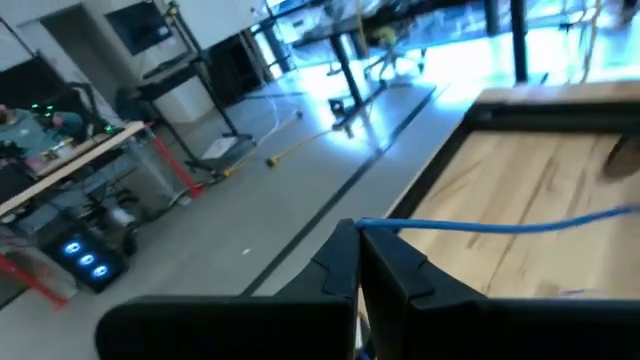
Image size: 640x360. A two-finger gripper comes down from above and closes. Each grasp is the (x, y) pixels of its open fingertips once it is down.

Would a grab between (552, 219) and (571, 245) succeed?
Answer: Yes

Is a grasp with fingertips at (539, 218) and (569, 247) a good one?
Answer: Yes

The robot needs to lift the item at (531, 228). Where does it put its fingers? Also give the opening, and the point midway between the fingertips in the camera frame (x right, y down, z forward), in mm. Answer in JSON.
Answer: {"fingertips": [[566, 219], [580, 238]], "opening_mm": 31, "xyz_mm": [291, 53, 372]}

